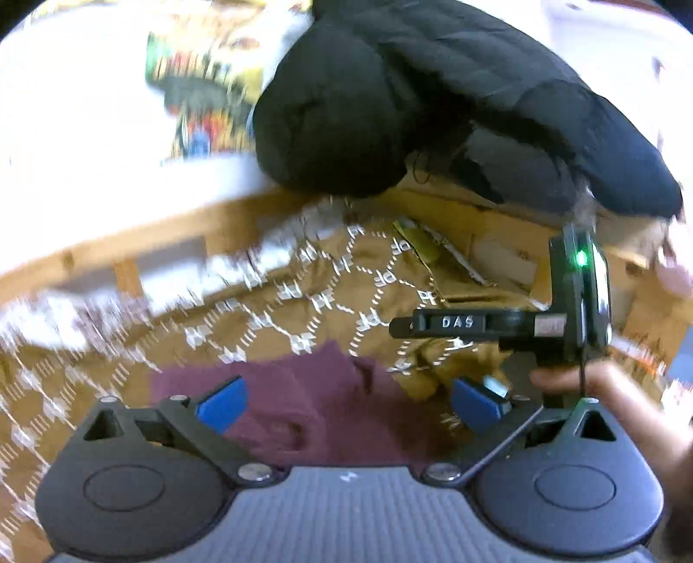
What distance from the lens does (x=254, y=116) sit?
423 millimetres

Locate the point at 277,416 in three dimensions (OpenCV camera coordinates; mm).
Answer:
(-80, 125, 327)

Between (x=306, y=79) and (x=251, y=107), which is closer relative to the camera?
(x=306, y=79)

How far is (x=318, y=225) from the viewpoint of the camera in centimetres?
56.8

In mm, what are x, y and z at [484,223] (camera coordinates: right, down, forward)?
(247, -145, 556)

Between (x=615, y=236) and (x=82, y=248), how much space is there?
2.948ft

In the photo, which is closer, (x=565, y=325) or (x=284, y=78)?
(x=565, y=325)

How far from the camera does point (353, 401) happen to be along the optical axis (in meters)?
0.339

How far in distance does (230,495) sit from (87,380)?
0.444 meters

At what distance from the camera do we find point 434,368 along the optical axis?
0.373 m

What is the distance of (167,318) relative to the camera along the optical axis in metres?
0.423

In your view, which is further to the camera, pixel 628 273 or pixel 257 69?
pixel 257 69

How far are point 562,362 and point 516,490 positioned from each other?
17.3 centimetres

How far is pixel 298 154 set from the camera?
410 mm

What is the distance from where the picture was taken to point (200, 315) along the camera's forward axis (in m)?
0.430

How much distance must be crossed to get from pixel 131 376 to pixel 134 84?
1.727 feet

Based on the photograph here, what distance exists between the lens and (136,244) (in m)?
0.477

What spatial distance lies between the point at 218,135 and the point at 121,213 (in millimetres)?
249

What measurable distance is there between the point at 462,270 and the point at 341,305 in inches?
7.84

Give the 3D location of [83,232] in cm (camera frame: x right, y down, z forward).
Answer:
(-50.8, -12.9, 44.3)

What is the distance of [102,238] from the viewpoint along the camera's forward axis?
43.1 centimetres

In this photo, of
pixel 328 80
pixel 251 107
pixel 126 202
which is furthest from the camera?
pixel 251 107

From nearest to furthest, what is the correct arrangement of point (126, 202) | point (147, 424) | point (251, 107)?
1. point (147, 424)
2. point (126, 202)
3. point (251, 107)
